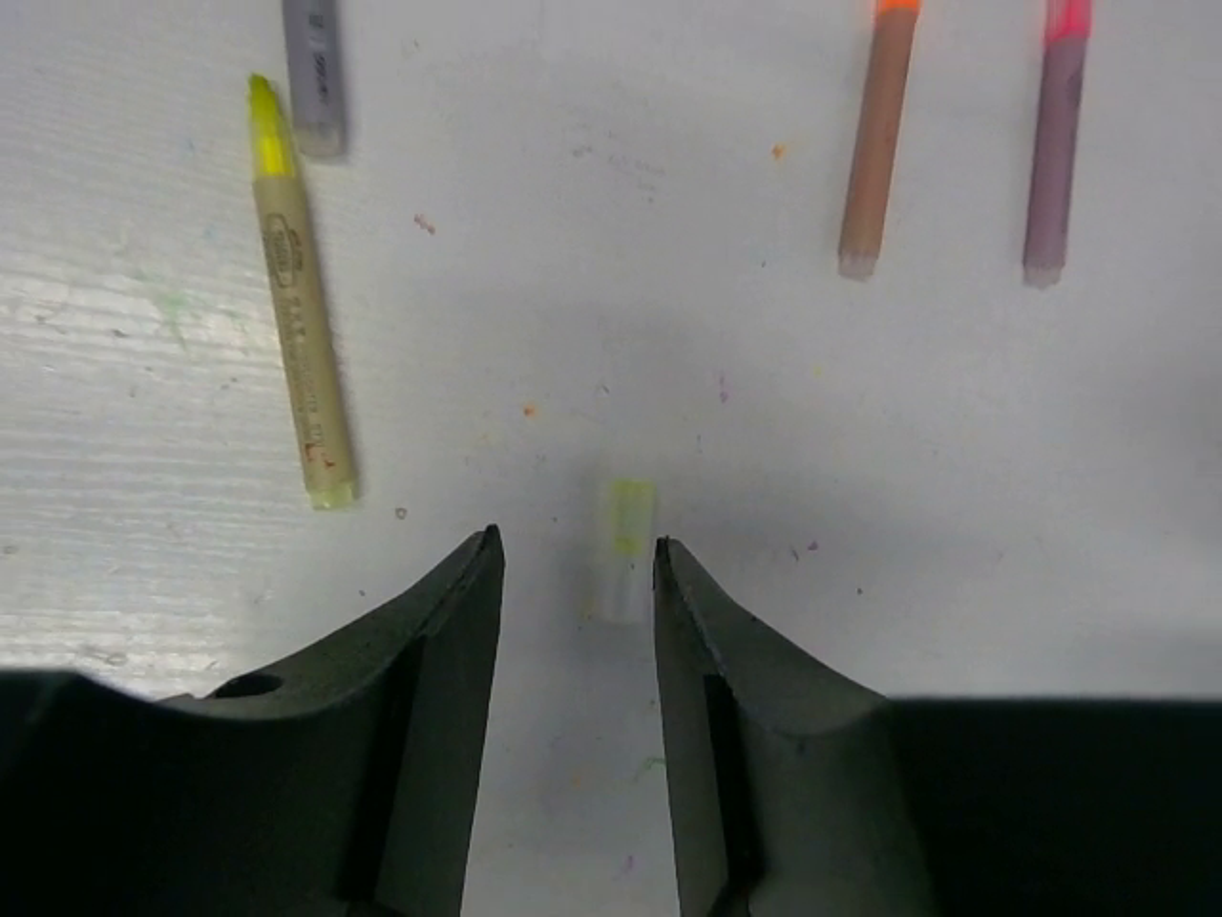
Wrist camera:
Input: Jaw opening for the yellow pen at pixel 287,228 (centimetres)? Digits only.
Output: 1.2
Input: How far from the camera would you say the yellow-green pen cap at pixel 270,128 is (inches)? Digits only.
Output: 7.0
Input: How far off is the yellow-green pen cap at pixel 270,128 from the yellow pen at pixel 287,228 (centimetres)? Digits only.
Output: 2.5
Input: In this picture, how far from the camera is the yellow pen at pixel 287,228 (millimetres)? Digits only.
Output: 179
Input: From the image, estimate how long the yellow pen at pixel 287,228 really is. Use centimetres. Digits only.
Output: 10.6
